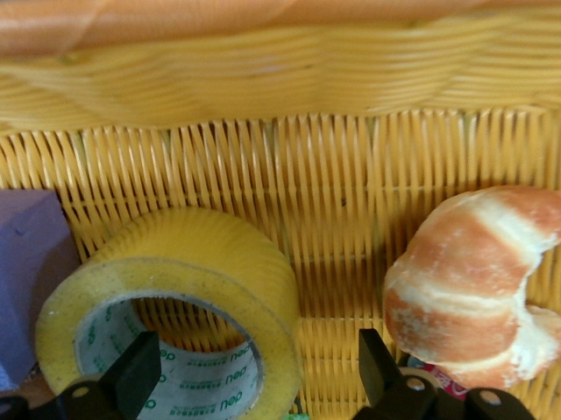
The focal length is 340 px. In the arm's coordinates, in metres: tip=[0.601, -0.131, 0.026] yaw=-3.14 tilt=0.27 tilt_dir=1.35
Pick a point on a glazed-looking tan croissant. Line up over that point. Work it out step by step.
Glazed-looking tan croissant: pixel (473, 271)
Going straight down, the gripper lands at: (260, 334)
Gap right in the picture ≈ 0.085 m
Gap up in the picture ≈ 0.046 m
Picture right, in the arm's axes = (cos(yaw), sin(yaw)) = (cos(-3.14), sin(-3.14)) = (-1.000, -0.002)
Picture up, in the arm's axes = (-sin(yaw), cos(yaw)) = (0.002, -1.000)
Move = gap right * picture right + gap up * picture up = 0.085 * (-1.000, -0.002) + 0.046 * (0.002, -1.000) = (-0.085, -0.046) m
Target = tip + move = (0.601, -0.131) + (-0.085, -0.046) = (0.516, -0.177) m
Length of the move = sqrt((-0.085)^2 + (-0.046)^2) = 0.097 m
Lined up already (within 0.02 m)? 0.097 >= 0.02, so no
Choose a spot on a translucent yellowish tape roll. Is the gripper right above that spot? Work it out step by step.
Translucent yellowish tape roll: pixel (179, 311)
Going straight down, the gripper lands at: (260, 334)
Gap right in the picture ≈ -0.049 m
Gap up in the picture ≈ -0.007 m (as if seen from straight overhead; perspective puts the point's pixel above the landing spot)
Picture right, in the arm's axes = (cos(yaw), sin(yaw)) = (cos(-3.14), sin(-3.14)) = (-1.000, -0.002)
Picture up, in the arm's axes = (-sin(yaw), cos(yaw)) = (0.002, -1.000)
Move = gap right * picture right + gap up * picture up = -0.049 * (-1.000, -0.002) + (-0.007) * (0.002, -1.000) = (0.049, 0.007) m
Target = tip + move = (0.601, -0.131) + (0.049, 0.007) = (0.650, -0.124) m
Length of the move = sqrt(0.049^2 + 0.007^2) = 0.049 m
Lined up (within 0.02 m)? 0.049 >= 0.02, so no
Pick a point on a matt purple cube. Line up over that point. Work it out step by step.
Matt purple cube: pixel (27, 262)
Going straight down, the gripper lands at: (260, 334)
Gap right in the picture ≈ -0.098 m
Gap up in the picture ≈ 0.043 m
Picture right, in the arm's axes = (cos(yaw), sin(yaw)) = (cos(-3.14), sin(-3.14)) = (-1.000, -0.002)
Picture up, in the arm's axes = (-sin(yaw), cos(yaw)) = (0.002, -1.000)
Move = gap right * picture right + gap up * picture up = -0.098 * (-1.000, -0.002) + 0.043 * (0.002, -1.000) = (0.098, -0.043) m
Target = tip + move = (0.601, -0.131) + (0.098, -0.043) = (0.699, -0.174) m
Length of the move = sqrt(0.098^2 + (-0.043)^2) = 0.107 m
Lined up already (within 0.02 m)? 0.107 >= 0.02, so no
